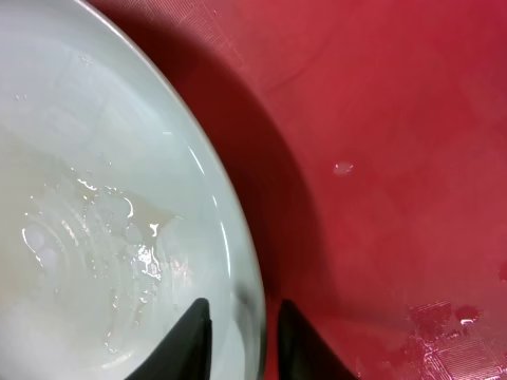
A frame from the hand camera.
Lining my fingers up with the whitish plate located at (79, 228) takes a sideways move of 5.2 centimeters left.
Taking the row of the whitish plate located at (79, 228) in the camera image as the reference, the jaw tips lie below it.
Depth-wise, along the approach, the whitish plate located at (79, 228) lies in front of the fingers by 2.1 centimeters.
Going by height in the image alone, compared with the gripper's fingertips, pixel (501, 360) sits lower.
